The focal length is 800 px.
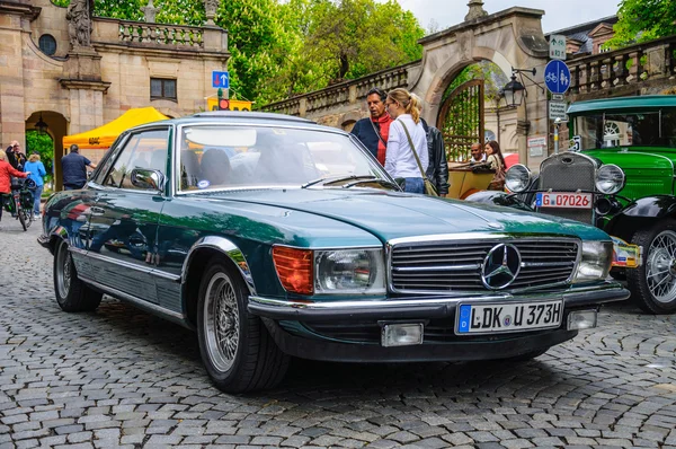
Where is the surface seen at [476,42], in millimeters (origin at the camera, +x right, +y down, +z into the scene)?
(3636, -4793, 21094)

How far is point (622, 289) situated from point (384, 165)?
13.1 ft

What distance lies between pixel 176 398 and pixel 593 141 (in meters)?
6.78

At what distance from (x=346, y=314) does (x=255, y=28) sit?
4375 centimetres

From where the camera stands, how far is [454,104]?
21062mm

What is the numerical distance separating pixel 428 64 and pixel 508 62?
3652mm

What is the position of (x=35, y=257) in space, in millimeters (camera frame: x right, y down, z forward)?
(-4542, 499, 12023)

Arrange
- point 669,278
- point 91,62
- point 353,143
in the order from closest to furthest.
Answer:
point 353,143 → point 669,278 → point 91,62

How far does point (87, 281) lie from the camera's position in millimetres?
6418

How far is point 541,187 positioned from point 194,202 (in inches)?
180

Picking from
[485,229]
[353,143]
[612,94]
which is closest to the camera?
[485,229]

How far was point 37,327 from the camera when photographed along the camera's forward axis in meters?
6.39

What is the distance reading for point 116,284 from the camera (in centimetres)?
574

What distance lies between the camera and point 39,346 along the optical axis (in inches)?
223

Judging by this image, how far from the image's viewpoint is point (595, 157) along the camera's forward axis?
8734 millimetres

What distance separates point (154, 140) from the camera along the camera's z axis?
5.84 m

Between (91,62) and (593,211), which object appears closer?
(593,211)

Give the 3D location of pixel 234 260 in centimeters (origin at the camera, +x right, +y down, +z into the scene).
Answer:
(-53, 18, 412)

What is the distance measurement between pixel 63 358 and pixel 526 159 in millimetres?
15713

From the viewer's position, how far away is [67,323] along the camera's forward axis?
21.6 feet

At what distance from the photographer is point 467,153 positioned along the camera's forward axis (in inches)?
772
